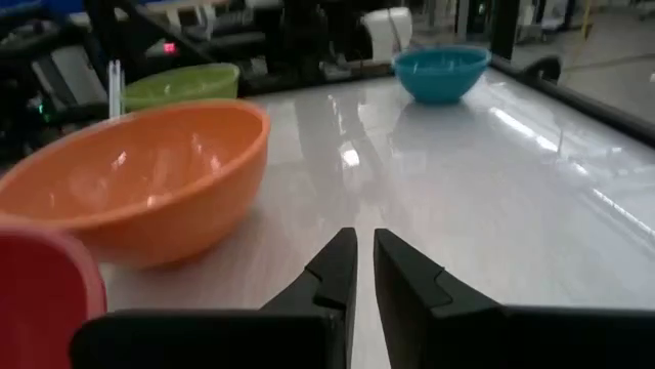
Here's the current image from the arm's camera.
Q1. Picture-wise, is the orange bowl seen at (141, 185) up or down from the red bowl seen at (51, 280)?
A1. Up.

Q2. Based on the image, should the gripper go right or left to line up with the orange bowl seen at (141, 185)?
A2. Left.

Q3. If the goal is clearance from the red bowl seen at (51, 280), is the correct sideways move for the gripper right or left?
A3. Right.

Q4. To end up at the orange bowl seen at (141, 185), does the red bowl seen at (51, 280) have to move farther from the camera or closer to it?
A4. Farther.

